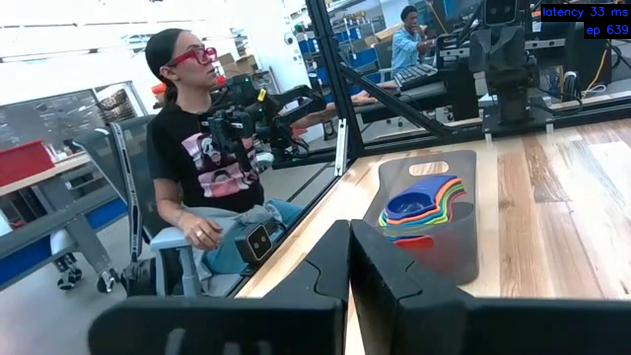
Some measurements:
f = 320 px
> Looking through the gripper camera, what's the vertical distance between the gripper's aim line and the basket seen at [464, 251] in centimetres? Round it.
down by 12 cm
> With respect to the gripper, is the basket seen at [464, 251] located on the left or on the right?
right
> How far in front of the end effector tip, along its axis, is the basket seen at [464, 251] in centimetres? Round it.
17 cm
